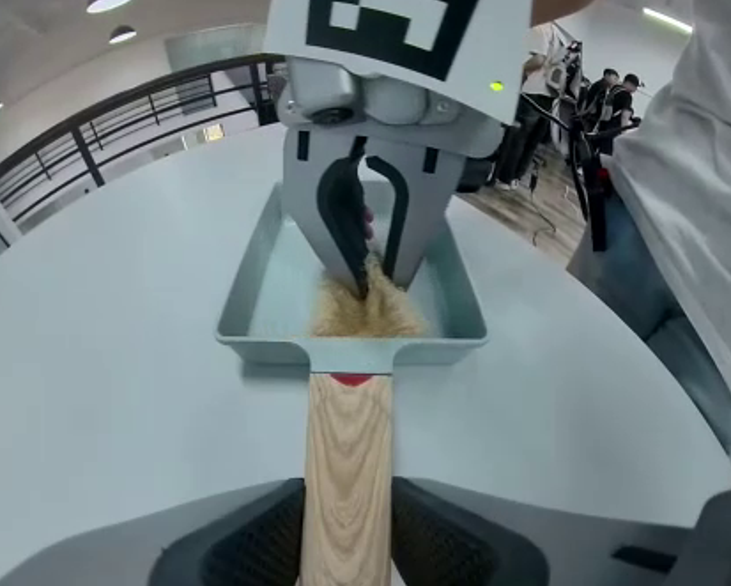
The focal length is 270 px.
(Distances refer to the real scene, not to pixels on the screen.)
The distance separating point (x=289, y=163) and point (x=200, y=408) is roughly 158 millimetres.
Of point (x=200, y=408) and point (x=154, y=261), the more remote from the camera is point (x=154, y=261).
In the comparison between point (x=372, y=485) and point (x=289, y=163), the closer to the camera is point (x=372, y=485).
